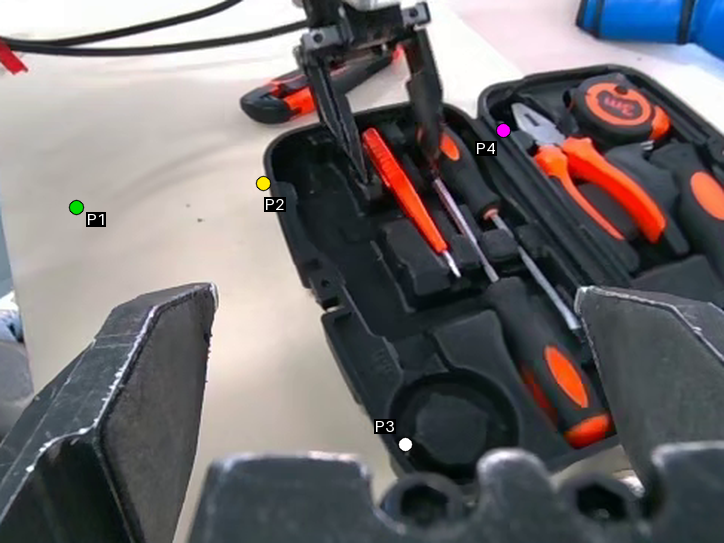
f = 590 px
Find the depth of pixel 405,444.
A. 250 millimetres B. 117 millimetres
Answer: A.
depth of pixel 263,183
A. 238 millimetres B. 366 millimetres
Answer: B.
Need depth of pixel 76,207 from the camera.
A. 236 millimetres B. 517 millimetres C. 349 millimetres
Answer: C.
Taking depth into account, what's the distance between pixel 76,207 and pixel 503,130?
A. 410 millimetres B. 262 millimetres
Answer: B.
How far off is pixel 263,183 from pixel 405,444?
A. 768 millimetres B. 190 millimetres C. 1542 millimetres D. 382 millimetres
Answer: B.
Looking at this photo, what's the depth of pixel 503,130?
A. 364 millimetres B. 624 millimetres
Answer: A.
